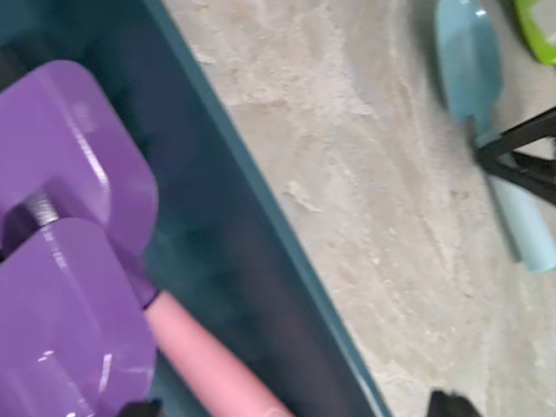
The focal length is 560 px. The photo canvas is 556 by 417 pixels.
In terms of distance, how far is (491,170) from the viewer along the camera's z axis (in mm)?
400

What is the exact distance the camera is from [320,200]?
0.32m

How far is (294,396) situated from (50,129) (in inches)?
6.08

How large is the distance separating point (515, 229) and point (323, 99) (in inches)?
7.29

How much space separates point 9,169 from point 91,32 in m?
0.06

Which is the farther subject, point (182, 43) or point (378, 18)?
point (378, 18)

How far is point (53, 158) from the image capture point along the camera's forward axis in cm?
22.4

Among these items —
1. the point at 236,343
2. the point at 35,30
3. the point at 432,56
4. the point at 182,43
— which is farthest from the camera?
the point at 432,56

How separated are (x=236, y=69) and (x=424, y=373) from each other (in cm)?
20.1

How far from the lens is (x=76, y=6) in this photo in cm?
22.2

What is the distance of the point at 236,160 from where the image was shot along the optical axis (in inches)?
8.57

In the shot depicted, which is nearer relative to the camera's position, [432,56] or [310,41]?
[310,41]

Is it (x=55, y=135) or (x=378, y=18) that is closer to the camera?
(x=55, y=135)

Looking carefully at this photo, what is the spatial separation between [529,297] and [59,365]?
0.34 metres

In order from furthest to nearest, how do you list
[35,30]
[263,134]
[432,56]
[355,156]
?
[432,56]
[355,156]
[263,134]
[35,30]

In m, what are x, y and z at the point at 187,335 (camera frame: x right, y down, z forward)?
(-0.039, 0.049, 0.257)

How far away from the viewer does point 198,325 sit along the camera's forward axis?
0.26 m

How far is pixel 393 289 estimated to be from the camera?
0.34 metres

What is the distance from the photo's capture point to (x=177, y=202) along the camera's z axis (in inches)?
10.12

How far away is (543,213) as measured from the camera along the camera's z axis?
1.481 feet

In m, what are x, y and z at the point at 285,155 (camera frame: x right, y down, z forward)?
(0.004, -0.029, 0.309)

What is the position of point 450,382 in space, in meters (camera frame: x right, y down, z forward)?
(0.106, 0.096, 0.365)

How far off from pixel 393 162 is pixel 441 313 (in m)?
0.09
